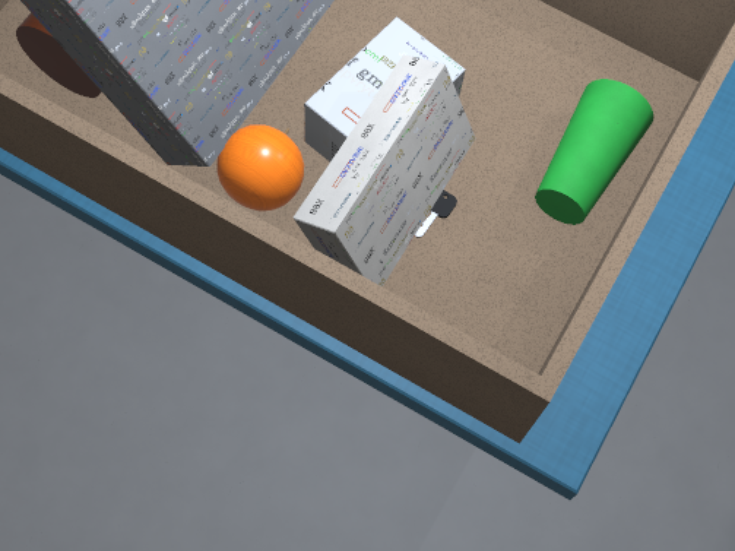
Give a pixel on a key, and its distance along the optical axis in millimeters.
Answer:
[439,211], 947 millimeters

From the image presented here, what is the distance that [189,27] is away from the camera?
34.12 inches

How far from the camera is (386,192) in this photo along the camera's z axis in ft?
2.785

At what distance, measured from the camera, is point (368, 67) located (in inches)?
36.48

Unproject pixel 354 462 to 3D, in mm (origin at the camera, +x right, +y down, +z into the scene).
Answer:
(-18, 255, 1509)

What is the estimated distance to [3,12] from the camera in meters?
1.006

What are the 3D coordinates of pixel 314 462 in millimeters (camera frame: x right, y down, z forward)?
(-72, 255, 1506)

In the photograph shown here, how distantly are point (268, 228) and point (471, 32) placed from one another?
0.331 metres

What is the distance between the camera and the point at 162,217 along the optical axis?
34.66 inches

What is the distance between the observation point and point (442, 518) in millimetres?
1486

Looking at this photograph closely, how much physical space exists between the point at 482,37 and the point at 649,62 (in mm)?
156

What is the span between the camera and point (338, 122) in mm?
905

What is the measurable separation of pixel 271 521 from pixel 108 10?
2.756ft

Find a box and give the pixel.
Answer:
(389, 171)

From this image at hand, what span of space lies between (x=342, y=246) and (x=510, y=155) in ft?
0.739

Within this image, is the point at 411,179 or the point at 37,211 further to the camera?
the point at 37,211

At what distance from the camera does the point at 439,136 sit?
886 mm

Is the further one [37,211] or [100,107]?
[37,211]

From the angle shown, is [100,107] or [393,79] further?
[100,107]

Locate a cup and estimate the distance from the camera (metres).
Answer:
[593,149], 0.914 metres
